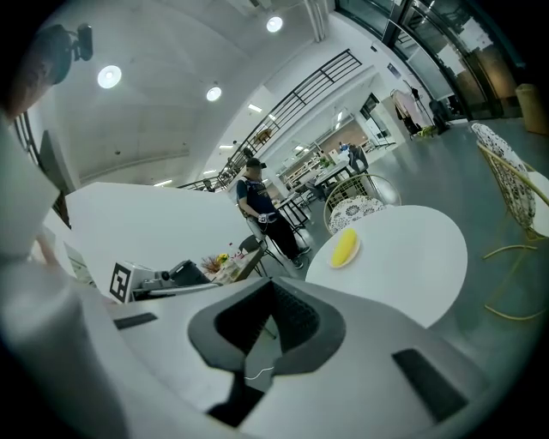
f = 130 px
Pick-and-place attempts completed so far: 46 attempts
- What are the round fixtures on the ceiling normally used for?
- Lighting the room
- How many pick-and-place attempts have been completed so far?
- 46 attempts
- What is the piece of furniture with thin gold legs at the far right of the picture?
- It is a chair.
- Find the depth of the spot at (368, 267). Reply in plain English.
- The camera is separated from the spot at (368, 267) by 0.32 meters.
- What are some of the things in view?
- A round white table, chairs, a person in a cap, ceiling lights, a railing and a yellow item on a plate.
